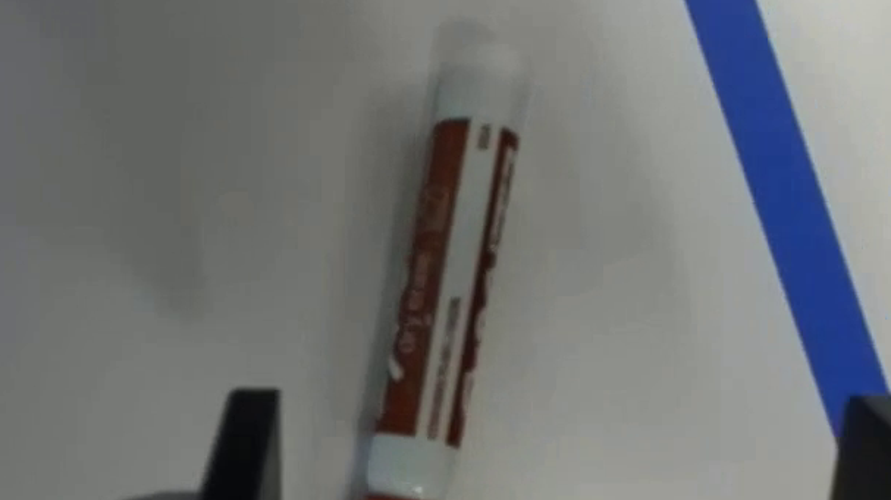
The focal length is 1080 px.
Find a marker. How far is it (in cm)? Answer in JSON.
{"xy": [452, 280], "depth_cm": 20.9}
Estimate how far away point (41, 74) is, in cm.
19.3
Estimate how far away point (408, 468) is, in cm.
20.6
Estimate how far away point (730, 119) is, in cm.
26.4
